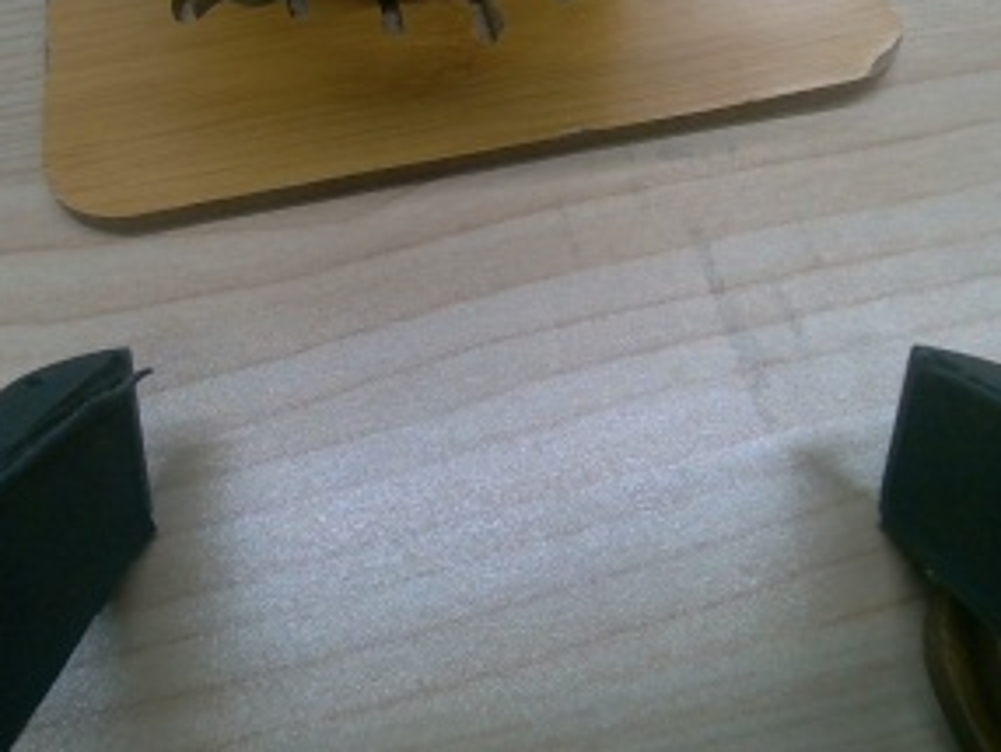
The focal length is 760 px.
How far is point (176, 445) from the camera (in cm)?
10.1
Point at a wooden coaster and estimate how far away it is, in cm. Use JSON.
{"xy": [463, 106], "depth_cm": 12.2}
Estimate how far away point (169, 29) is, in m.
0.130
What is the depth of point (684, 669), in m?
0.088
